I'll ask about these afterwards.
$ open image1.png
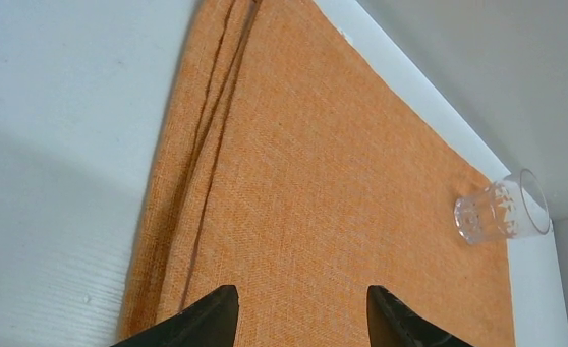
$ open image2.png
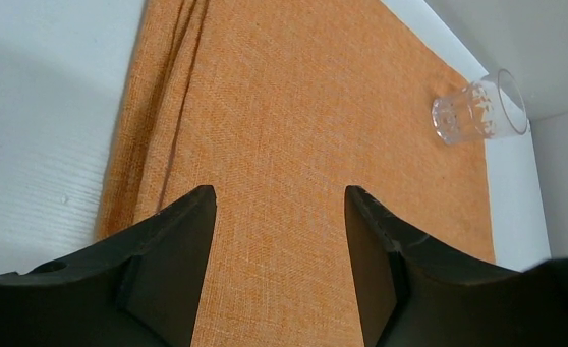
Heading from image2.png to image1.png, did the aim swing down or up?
up

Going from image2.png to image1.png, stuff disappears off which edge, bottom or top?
bottom

